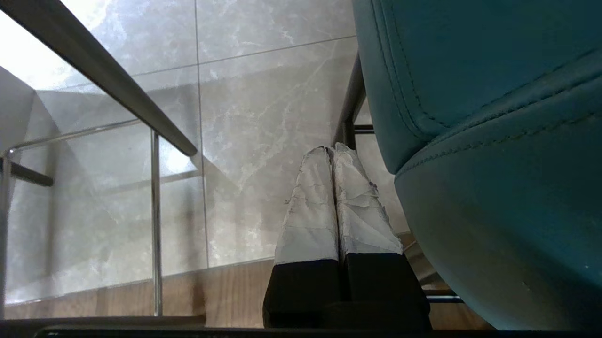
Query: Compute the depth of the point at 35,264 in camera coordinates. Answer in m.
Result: 0.711
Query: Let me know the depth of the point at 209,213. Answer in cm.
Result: 73.7
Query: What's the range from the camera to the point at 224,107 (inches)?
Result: 33.4
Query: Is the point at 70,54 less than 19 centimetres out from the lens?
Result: no
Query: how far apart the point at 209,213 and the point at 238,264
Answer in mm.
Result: 142
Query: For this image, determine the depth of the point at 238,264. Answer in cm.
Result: 69.0
